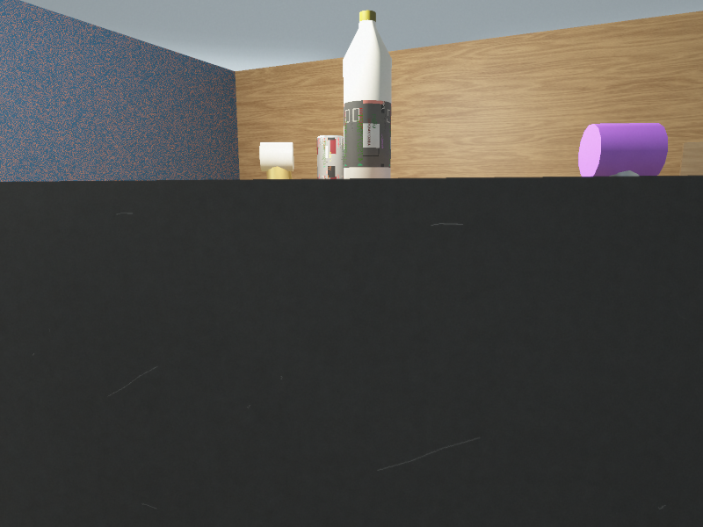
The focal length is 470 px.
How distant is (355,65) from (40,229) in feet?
2.014

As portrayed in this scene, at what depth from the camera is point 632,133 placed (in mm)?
796

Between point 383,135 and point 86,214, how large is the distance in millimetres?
601

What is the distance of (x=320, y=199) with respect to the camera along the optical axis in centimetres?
24.4

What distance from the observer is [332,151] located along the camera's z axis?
108.7 centimetres

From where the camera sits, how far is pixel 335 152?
42.87 inches

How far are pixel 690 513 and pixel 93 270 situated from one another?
1.190 ft

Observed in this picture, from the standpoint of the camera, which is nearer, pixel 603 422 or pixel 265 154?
pixel 603 422

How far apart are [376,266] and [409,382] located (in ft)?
0.202

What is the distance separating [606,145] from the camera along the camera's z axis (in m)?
0.796

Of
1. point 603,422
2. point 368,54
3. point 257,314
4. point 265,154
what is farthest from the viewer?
point 265,154

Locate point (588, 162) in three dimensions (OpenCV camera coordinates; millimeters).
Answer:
(429, -182, 849)

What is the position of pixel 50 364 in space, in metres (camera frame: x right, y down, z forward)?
(-0.238, 0.079, 0.369)

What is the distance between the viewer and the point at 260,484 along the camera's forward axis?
293 millimetres

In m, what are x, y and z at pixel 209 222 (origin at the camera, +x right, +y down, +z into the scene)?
(-0.084, -0.024, 0.278)

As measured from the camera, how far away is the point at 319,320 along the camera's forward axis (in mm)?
256

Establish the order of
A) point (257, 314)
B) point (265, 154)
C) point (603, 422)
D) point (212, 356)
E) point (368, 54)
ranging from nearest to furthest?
1. point (603, 422)
2. point (257, 314)
3. point (212, 356)
4. point (368, 54)
5. point (265, 154)

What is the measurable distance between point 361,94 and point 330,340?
658mm

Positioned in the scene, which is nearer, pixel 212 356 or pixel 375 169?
pixel 212 356

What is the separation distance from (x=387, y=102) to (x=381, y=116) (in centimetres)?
3.0

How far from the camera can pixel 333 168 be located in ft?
3.589

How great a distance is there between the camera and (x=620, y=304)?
7.55 inches
